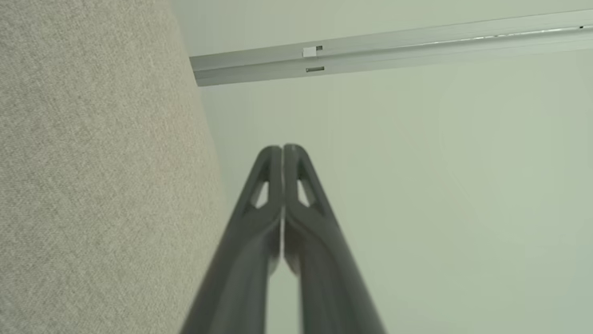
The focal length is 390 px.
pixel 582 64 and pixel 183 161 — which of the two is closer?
pixel 183 161

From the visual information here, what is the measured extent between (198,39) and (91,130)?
21.24 inches

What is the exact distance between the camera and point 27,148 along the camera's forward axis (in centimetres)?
17.2

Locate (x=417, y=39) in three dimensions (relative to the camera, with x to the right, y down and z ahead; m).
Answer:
(0.216, -0.227, 0.682)

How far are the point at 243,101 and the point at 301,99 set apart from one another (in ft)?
0.399

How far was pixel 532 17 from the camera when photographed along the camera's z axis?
649 millimetres

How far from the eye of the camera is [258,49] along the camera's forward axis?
2.345 feet

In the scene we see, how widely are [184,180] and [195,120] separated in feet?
0.241

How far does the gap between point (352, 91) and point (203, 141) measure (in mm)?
420

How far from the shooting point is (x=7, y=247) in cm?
16.2

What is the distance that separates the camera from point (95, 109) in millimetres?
223

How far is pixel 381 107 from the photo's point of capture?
30.52 inches

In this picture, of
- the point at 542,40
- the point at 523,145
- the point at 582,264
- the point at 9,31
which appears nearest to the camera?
the point at 9,31

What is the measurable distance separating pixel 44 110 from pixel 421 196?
2.733 feet

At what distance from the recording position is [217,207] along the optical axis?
0.447 metres

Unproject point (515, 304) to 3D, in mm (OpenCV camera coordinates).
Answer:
(585, 362, 1087)

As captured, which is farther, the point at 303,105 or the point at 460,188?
the point at 460,188

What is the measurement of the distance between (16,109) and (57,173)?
0.039 meters

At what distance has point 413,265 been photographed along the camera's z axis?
1034mm

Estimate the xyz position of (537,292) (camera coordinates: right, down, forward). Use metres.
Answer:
(0.624, 0.321, 1.056)

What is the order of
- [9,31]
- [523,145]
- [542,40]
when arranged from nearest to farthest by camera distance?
[9,31]
[542,40]
[523,145]

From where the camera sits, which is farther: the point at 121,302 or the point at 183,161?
the point at 183,161

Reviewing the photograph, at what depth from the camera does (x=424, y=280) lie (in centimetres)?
106.2
